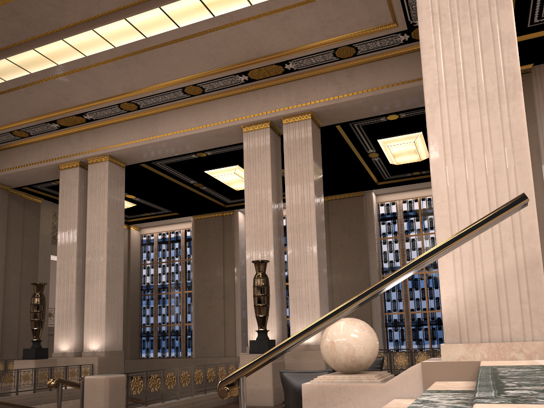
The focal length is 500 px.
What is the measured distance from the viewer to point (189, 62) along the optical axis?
11.5 metres

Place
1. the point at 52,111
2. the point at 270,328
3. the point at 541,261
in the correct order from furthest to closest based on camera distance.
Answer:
1. the point at 52,111
2. the point at 270,328
3. the point at 541,261

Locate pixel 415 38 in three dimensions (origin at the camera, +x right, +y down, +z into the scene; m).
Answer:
(2.94, -3.36, 10.77)

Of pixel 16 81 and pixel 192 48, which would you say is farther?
pixel 16 81

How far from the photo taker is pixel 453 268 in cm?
368

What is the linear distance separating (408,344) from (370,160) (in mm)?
6386

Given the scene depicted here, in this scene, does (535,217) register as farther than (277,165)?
No

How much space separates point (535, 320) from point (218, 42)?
9.01m

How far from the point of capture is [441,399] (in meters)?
2.44

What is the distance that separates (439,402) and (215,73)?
10.5 meters

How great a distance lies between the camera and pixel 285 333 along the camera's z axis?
1133cm

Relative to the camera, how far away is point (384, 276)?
1748 cm

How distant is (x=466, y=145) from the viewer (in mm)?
3869

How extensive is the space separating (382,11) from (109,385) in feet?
27.0

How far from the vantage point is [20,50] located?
1097 cm

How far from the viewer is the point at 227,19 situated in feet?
33.3

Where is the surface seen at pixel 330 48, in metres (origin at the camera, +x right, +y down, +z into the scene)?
(1.23, -3.24, 11.00)

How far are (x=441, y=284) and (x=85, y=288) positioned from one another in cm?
1150

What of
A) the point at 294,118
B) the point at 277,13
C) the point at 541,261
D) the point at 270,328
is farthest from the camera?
the point at 294,118

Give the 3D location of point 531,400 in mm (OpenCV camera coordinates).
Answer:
(678, 510, 1250)

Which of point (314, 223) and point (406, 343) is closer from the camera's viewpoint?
point (314, 223)

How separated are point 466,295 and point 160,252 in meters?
19.0

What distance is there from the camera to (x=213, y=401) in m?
8.96
